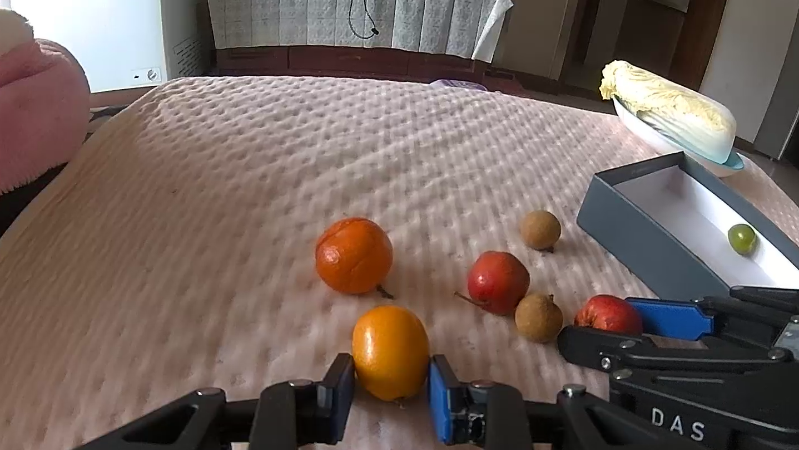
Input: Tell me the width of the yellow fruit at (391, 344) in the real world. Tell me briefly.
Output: The true width of the yellow fruit at (391, 344) is 1.1 inches.
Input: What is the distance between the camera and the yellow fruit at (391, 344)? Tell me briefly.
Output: Looking through the camera, the yellow fruit at (391, 344) is about 5.8 inches away.
